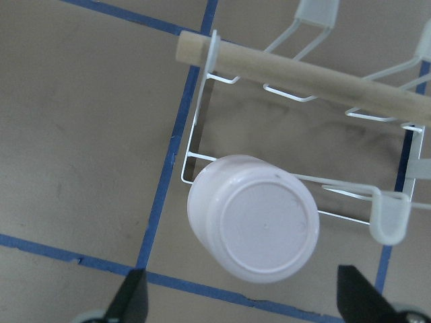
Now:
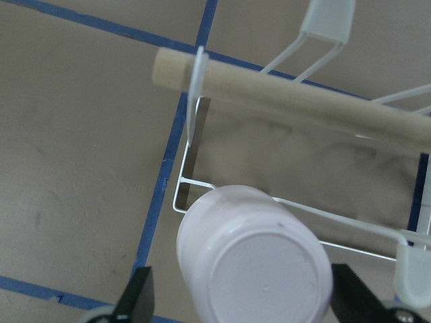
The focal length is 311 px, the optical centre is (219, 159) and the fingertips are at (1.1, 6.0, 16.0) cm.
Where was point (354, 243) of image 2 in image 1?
[344, 211]
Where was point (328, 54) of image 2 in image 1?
[319, 38]
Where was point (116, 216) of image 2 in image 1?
[129, 187]
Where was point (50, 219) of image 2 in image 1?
[70, 189]
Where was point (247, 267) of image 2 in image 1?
[251, 209]
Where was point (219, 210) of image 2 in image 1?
[226, 169]
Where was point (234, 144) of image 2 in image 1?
[236, 122]
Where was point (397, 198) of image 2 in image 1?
[384, 172]
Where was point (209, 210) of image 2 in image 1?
[217, 171]
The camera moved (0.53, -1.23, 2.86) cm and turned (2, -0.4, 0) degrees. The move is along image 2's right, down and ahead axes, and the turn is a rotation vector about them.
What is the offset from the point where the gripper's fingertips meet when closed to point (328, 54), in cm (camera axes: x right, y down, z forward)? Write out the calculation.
Same point in image 1: (319, 38)
Lens distortion: small
With the camera's turn undone = (319, 38) rotated by (-2, 0.4, 0) degrees = (320, 50)
Shift in x = 320 - 328 = -8 px, too small to triangulate
Depth ≈ 29.5 cm
Right of the camera = (x - centre x) × depth / focal length = (328 - 219) × 29.5 / 311 = 10.3 cm
Down from the camera = (y - centre y) × depth / focal length = (54 - 159) × 29.5 / 311 = -10.0 cm
Offset = (right, down, depth) - fingertips = (10.3, -10.0, 29.5) - (1.1, 6.0, 16.0) = (9.2, -16.0, 13.5) cm
Between the fingers? no
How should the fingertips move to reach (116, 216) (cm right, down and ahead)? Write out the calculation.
Same point in image 1: (129, 187)
Lens distortion: small
With the camera's turn undone = (129, 187) rotated by (-2, 0.4, 0) degrees = (131, 198)
Shift in y = 198 - 216 = -18 px
Pixels from centre = 198 - 159 = 39 px
Depth = (focal length × move down - pixels from centre × move ahead) / shift = (311 × (-1.23) - 39 × 2.86) / (-18) = (-382.53 - 111.54) / (-18) = -494.07 / (-18) = 27.4 cm
Right of the camera = (x - centre x) × depth / focal length = (116 - 219) × 27.4 / 311 = -9.1 cm
Down from the camera = (y - centre y) × depth / focal length = (216 - 159) × 27.4 / 311 = 5.0 cm
Offset = (right, down, depth) - fingertips = (-9.1, 5.0, 27.4) - (1.1, 6.0, 16.0) = (-10.2, -1.0, 11.4) cm
Between the fingers? no
